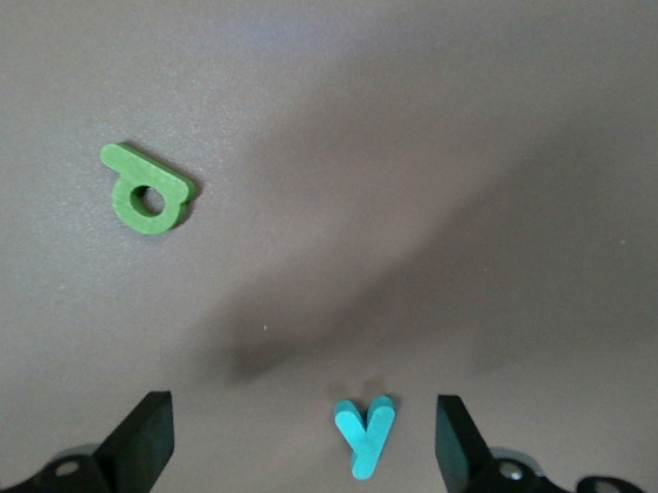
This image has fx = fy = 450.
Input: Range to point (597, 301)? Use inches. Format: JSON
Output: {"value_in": 6.8}
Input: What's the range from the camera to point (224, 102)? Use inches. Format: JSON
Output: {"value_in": 6.2}
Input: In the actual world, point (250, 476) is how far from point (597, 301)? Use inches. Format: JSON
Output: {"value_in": 6.2}
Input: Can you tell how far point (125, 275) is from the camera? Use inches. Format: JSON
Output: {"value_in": 6.8}
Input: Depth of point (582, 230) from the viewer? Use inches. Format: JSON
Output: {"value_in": 6.6}
